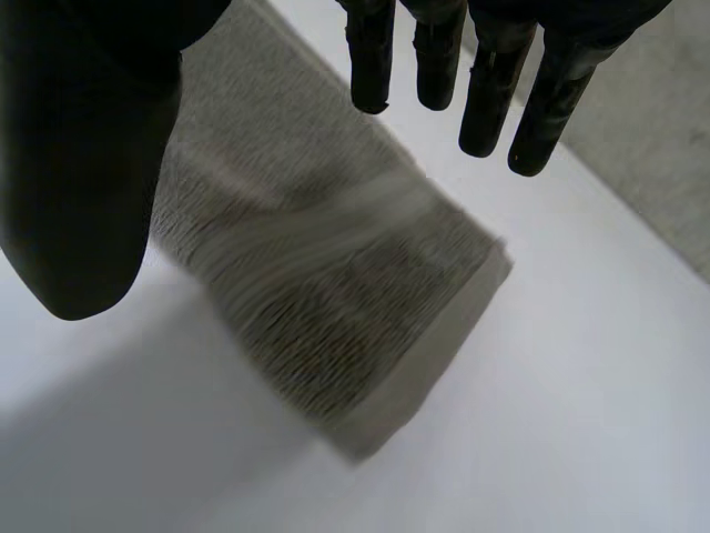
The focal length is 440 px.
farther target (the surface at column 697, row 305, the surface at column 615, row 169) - the surface at column 615, row 169
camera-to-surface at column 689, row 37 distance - 0.49 metres
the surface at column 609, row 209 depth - 0.53 metres
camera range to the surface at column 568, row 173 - 0.53 metres
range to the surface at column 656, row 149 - 0.54 metres
